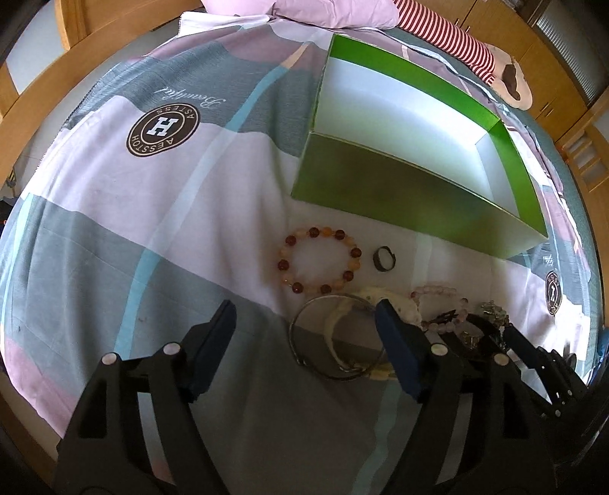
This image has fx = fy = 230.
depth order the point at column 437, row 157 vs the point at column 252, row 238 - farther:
the point at column 437, row 157
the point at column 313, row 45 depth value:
298 mm
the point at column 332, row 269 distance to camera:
167 mm
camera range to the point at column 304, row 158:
137 mm
